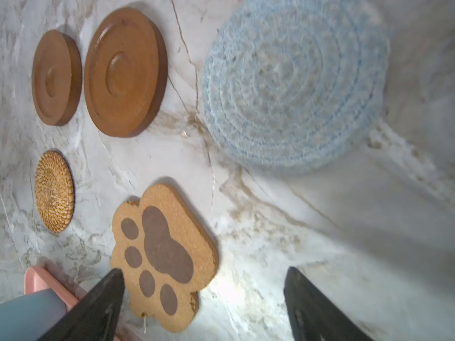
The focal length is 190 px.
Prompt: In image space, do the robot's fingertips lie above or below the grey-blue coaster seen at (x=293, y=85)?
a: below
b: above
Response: a

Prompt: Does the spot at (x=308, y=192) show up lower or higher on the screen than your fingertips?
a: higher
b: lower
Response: a

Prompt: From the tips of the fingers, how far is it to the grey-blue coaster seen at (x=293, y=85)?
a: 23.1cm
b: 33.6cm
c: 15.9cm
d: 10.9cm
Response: d

